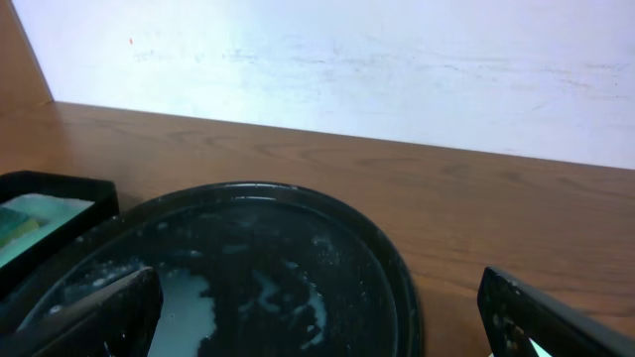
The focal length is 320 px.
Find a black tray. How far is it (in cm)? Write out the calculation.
Pixel: (285, 278)
Edges: (40, 269), (406, 269)
Size in pixels = 406 - 40 = 366 px
Actual size ≈ 36.0 cm
Depth = focal length · actual size / size in pixels = 320 · 36.0 / 366 = 31.5 cm
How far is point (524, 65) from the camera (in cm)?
47.9
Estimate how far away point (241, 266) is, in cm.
33.0
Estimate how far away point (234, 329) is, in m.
0.268
